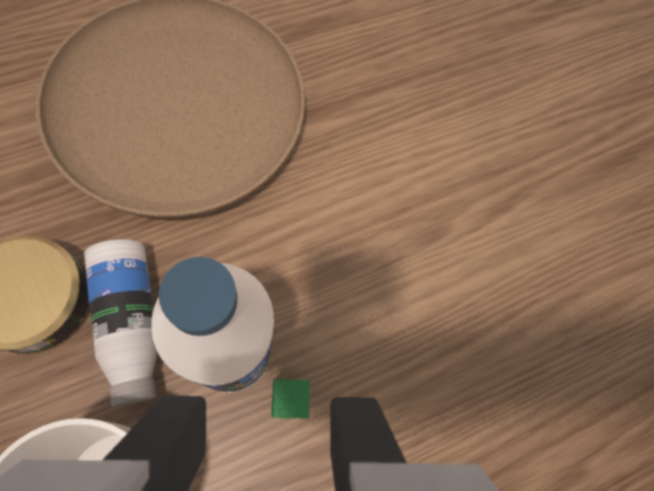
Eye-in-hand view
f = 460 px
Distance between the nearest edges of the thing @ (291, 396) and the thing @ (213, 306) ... 1 centimeter
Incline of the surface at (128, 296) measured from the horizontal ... 27 deg
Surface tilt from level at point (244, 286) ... 65 deg
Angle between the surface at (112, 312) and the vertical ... 86 deg
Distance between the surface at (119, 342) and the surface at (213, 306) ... 17 centimeters
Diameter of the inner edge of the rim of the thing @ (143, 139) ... 23 centimeters
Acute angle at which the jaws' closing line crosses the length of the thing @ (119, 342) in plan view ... 75 deg
